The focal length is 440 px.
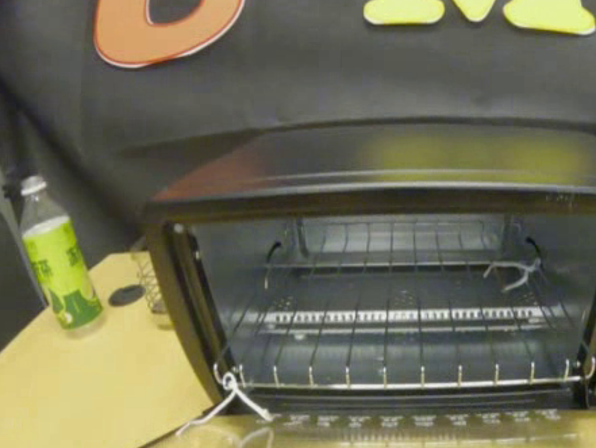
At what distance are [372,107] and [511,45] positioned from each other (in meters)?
0.23

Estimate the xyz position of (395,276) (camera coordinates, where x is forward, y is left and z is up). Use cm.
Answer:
(41.2, -9.2, -5.7)

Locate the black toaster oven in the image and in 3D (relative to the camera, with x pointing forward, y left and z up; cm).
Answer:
(433, 272), at (41.2, -13.0, -5.3)

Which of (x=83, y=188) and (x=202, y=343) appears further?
(x=83, y=188)

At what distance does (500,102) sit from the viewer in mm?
560

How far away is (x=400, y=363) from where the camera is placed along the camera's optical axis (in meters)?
0.29

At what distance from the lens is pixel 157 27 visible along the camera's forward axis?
630 mm

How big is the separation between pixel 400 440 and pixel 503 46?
0.59m

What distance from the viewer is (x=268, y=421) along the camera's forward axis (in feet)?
0.97

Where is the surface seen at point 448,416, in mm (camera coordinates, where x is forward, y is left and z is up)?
(265, -100, -151)

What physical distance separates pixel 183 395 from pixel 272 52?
0.53 meters

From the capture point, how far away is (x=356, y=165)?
240 mm

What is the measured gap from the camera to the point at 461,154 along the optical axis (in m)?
0.25

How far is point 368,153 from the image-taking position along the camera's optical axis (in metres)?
0.27

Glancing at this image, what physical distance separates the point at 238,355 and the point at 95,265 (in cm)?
56.0

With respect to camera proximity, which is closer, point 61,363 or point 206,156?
point 61,363

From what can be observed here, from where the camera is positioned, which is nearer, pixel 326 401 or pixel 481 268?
pixel 326 401

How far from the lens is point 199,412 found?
31.8 centimetres

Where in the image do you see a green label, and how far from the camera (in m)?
(58, 259), 0.435 m
